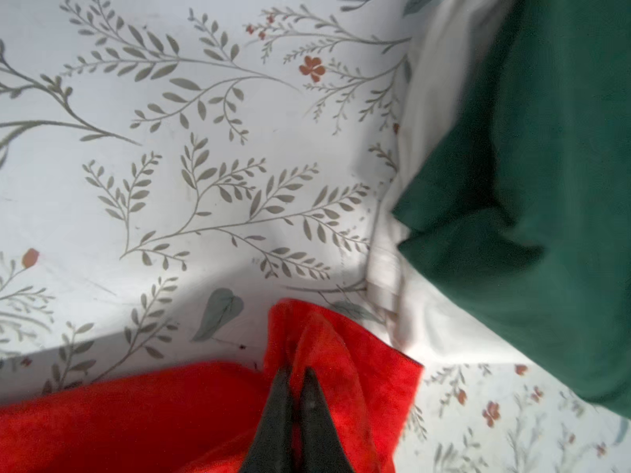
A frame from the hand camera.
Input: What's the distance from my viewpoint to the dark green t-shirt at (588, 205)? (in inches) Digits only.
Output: 4.4
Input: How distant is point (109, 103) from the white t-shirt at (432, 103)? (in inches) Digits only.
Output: 6.6
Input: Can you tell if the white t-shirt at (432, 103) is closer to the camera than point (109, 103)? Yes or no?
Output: no
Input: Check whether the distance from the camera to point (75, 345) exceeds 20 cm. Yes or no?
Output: no
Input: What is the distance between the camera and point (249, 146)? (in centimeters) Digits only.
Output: 14.5
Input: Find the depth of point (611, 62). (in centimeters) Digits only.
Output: 12.2
